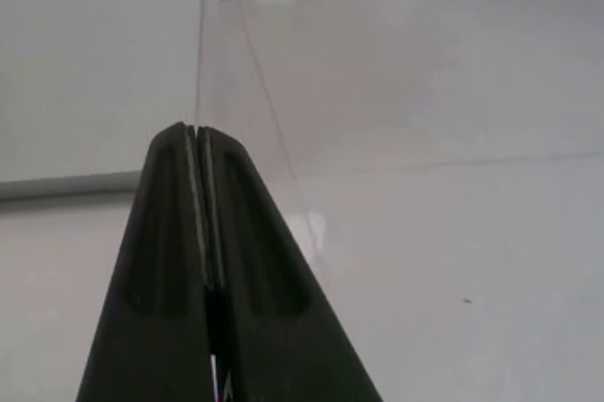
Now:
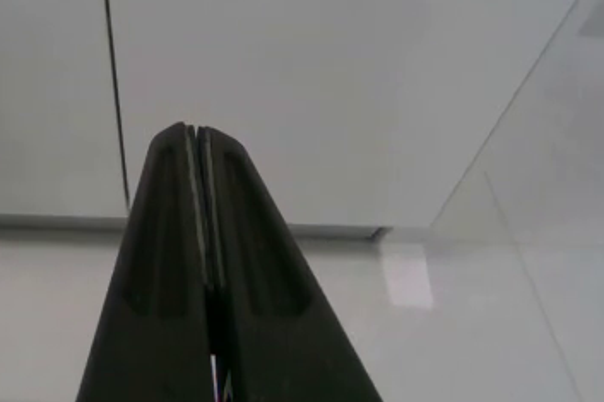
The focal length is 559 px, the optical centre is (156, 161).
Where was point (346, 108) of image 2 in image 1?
[58, 57]
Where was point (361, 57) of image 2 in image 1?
[46, 7]
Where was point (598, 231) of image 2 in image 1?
[369, 157]
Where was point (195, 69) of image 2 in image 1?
out of view
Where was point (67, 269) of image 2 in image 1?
out of view
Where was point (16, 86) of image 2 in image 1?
out of view
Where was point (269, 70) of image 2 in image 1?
out of view
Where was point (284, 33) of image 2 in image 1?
out of view
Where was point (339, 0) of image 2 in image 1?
out of view
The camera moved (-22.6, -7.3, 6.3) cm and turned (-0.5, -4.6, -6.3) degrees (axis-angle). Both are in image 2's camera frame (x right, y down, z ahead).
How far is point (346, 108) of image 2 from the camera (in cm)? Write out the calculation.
Match in image 1: (58, 57)
Lens distortion: small
Corrected for the turn = (58, 57) rotated by (0.5, 4.6, 6.3) degrees = (116, 45)
Parallax in x = 116 − 346 = -230 px
Pixels from centre = 116 − 156 = -40 px
Depth = (focal length × move right − pixels from centre × move ahead) / parallax = (559 × (-22.6) − (-40) × 6.3) / (-230) = (-12633.4 − (-252)) / (-230) = -12381.4 / (-230) = 53.8 cm
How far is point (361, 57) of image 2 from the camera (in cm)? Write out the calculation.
Match in image 1: (46, 7)
Lens distortion: small
Corrected for the turn = (46, 7) rotated by (0.5, 4.6, 6.3) degrees = (109, -5)
Parallax in x = 109 − 361 = -252 px
Pixels from centre = 109 − 156 = -47 px
Depth = (focal length × move right − pixels from centre × move ahead) / parallax = (559 × (-22.6) − (-47) × 6.3) / (-252) = (-12633.4 − (-296.1)) / (-252) = -12337.3 / (-252) = 49.0 cm
